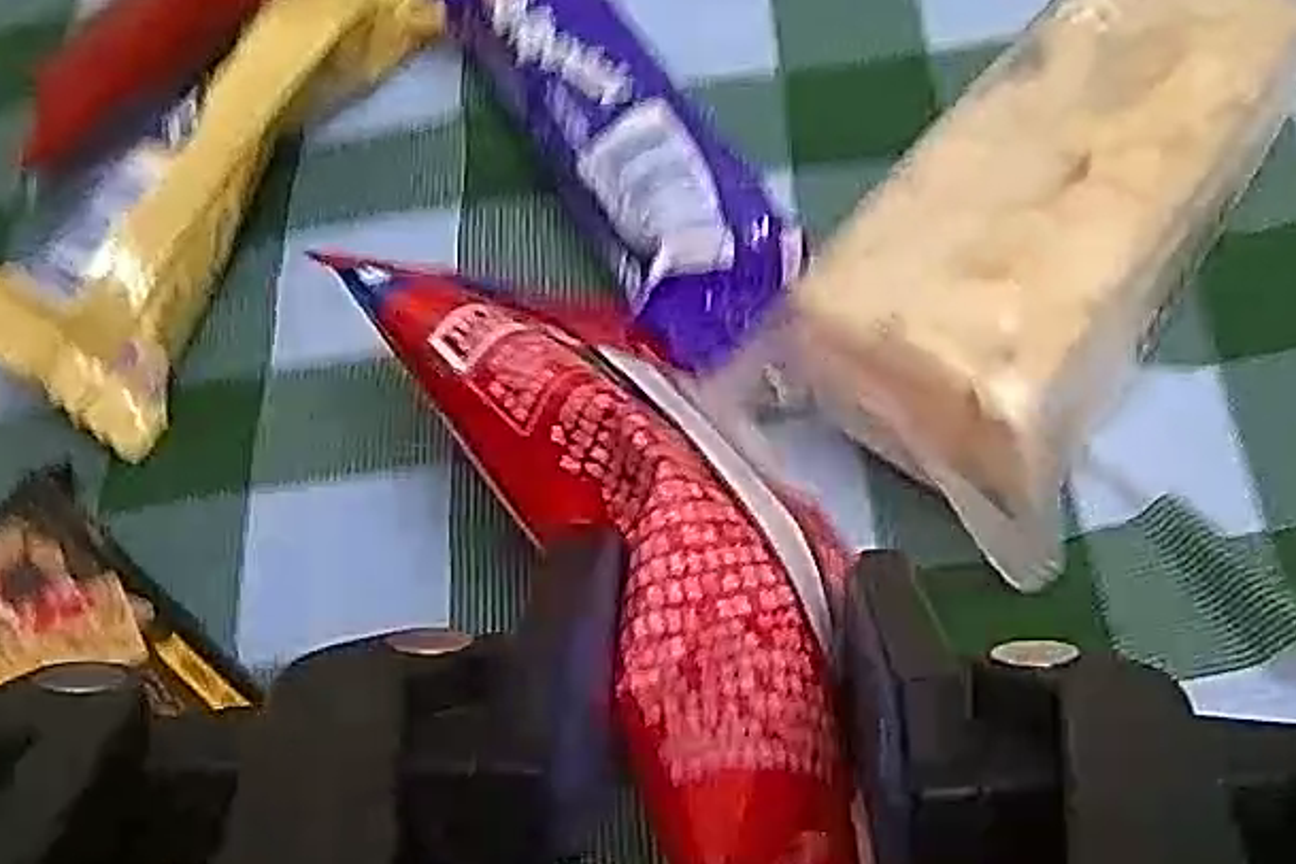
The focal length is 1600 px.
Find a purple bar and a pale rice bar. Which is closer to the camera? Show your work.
Purple bar: at (626, 164), depth ≈ 24.4 cm
Pale rice bar: at (1052, 250), depth ≈ 20.7 cm
Comparison: 20.7 < 24.4
Answer: pale rice bar
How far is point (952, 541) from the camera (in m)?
0.206
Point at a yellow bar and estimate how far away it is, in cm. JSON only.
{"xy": [201, 207], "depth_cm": 25.5}
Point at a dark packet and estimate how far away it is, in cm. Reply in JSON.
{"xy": [30, 611], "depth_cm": 20.2}
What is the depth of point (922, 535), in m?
0.208
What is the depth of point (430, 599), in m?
0.212
